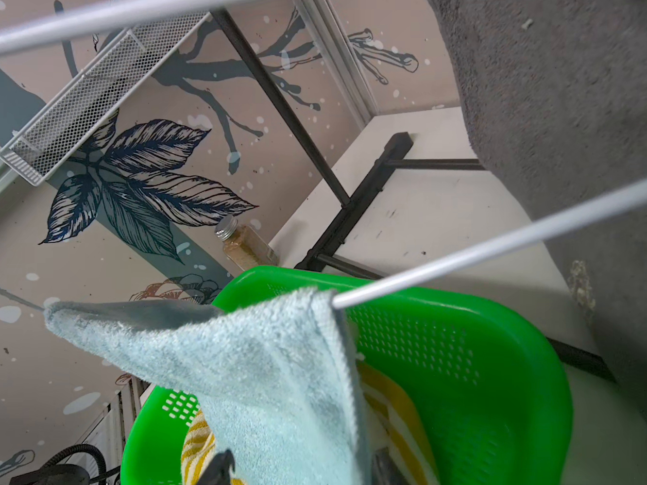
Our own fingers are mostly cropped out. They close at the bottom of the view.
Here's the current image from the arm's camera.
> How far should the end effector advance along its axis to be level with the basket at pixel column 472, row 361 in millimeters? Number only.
132
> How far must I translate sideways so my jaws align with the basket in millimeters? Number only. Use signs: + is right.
127
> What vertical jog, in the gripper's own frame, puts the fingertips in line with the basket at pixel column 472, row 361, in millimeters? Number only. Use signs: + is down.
70
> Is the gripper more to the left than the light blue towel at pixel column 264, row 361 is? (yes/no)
No
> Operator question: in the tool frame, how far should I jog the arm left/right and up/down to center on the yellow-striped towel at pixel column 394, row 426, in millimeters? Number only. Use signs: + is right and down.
76, 131
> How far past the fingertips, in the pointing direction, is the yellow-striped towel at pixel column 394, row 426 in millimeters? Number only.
129
